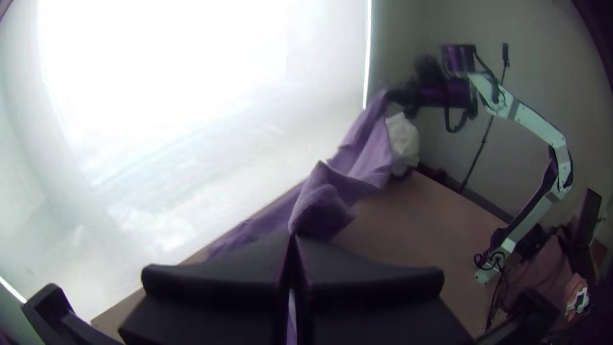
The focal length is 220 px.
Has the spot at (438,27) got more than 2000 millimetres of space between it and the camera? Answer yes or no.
no
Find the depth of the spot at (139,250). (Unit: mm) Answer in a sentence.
The distance from the camera to the spot at (139,250) is 582 millimetres.
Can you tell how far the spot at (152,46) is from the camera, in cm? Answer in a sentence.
The spot at (152,46) lies at roughly 37.1 centimetres from the camera.
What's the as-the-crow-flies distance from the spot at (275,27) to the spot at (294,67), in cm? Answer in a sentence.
The spot at (275,27) and the spot at (294,67) sit about 16.9 centimetres from each other.
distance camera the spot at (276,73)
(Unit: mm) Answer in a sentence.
In this image, the depth of the spot at (276,73) is roughly 665 millimetres.
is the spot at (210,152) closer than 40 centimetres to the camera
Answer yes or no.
no
